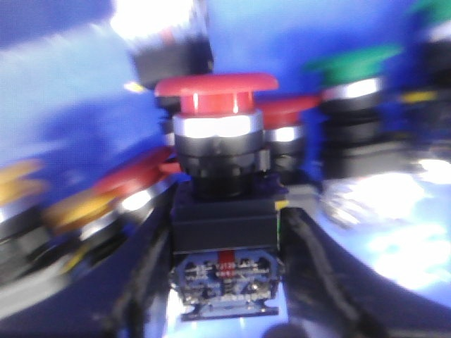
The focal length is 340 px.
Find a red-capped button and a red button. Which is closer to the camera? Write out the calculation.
Red-capped button: at (210, 94), depth ≈ 10.0 cm
Red button: at (141, 172), depth ≈ 16.3 cm
Comparison: 10.0 < 16.3
Closer: red-capped button
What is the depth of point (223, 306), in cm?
11.4
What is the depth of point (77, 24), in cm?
18.3
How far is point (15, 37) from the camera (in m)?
0.18
